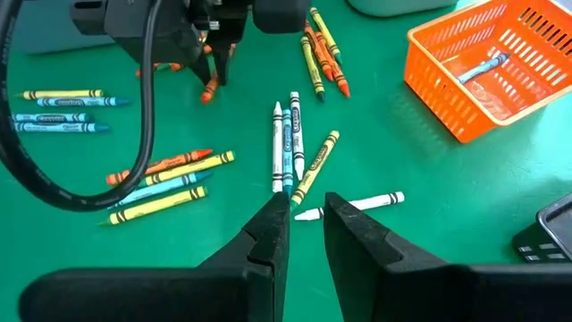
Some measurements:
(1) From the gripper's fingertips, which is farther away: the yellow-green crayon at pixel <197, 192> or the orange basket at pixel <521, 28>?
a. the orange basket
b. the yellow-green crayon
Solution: a
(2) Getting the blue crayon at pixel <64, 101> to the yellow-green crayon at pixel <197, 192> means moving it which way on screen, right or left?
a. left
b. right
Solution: b
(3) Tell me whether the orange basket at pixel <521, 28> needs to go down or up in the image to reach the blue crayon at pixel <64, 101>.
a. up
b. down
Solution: b
